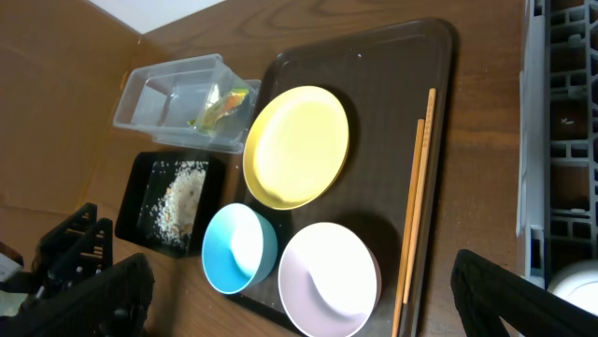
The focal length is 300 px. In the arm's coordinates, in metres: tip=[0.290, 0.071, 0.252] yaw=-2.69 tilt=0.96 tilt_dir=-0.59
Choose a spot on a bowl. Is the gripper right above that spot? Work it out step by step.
Bowl: at (329, 271)
Going straight down, the gripper lands at: (452, 280)
Offset right in the image ≈ -0.131 m
Offset up in the image ≈ 0.010 m
Image right, in the arm's axes = (cos(yaw), sin(yaw)) = (cos(-2.69), sin(-2.69)) = (-0.900, -0.436)
Image up, in the arm's axes = (-sin(yaw), cos(yaw)) = (0.436, -0.900)
Move = offset right * image right + offset up * image up = -0.131 * (-0.900, -0.436) + 0.010 * (0.436, -0.900) = (0.122, 0.048) m
Target = tip + move = (0.290, 0.071) + (0.122, 0.048) = (0.412, 0.119) m
Length of the move = sqrt(0.122^2 + 0.048^2) = 0.131 m
Lined up (within 0.02 m)? 0.131 >= 0.02, so no
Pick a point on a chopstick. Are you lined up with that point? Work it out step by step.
Chopstick: at (420, 122)
Going straight down, the gripper lands at: (452, 280)
Offset right in the image ≈ -0.005 m
Offset up in the image ≈ 0.170 m
Image right, in the arm's axes = (cos(yaw), sin(yaw)) = (cos(-2.69), sin(-2.69)) = (-0.900, -0.436)
Image up, in the arm's axes = (-sin(yaw), cos(yaw)) = (0.436, -0.900)
Move = offset right * image right + offset up * image up = -0.005 * (-0.900, -0.436) + 0.170 * (0.436, -0.900) = (0.079, -0.151) m
Target = tip + move = (0.290, 0.071) + (0.079, -0.151) = (0.369, -0.080) m
Length of the move = sqrt(0.079^2 + (-0.151)^2) = 0.170 m
Lined up (within 0.02 m)? 0.170 >= 0.02, so no
